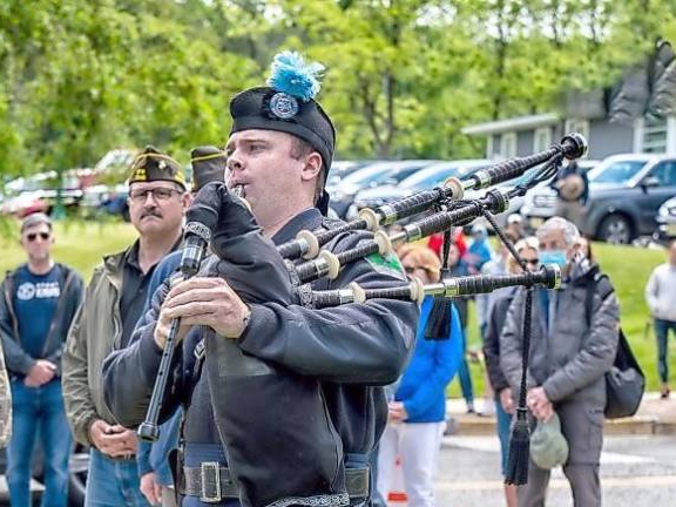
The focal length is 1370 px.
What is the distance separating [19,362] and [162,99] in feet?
18.2

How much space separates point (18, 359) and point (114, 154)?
230 inches

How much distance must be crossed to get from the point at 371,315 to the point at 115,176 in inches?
419

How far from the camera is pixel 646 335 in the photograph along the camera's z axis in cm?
1630

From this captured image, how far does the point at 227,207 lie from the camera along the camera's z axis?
3160mm

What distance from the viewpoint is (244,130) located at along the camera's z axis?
11.8ft

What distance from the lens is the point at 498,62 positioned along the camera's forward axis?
3194 centimetres

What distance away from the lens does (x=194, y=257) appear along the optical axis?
307cm

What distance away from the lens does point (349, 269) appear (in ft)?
11.4

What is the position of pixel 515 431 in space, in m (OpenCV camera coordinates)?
(0.55, 0.55, 4.23)

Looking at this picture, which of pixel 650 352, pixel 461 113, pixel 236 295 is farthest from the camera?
pixel 461 113

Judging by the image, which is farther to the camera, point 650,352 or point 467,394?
point 650,352

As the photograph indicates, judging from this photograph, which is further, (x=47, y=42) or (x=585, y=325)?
(x=47, y=42)

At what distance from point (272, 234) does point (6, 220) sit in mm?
8987

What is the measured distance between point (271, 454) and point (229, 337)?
1.01 ft

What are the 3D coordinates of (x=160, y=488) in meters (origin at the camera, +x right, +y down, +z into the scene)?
(-0.64, 0.85, 4.92)

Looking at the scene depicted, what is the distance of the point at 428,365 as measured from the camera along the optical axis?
24.5 feet

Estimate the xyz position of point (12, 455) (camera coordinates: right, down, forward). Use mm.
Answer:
(-1905, 1184, 7987)

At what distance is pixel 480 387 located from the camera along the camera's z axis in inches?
544

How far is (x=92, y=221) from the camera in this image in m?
15.4

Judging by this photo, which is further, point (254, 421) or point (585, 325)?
point (585, 325)

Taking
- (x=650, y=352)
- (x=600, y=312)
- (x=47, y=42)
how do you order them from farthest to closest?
(x=650, y=352), (x=47, y=42), (x=600, y=312)

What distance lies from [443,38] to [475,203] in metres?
25.3
